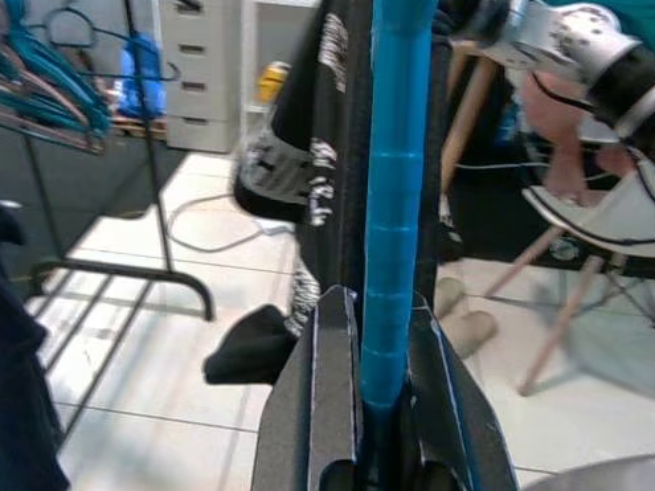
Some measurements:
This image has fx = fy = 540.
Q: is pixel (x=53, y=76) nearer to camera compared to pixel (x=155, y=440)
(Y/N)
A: Y
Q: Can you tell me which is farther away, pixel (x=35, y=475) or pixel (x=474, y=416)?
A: pixel (x=35, y=475)
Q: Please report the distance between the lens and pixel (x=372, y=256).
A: 0.074 meters
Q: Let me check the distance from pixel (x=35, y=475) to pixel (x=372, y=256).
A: 0.864 meters
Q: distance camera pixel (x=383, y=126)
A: 0.067 meters
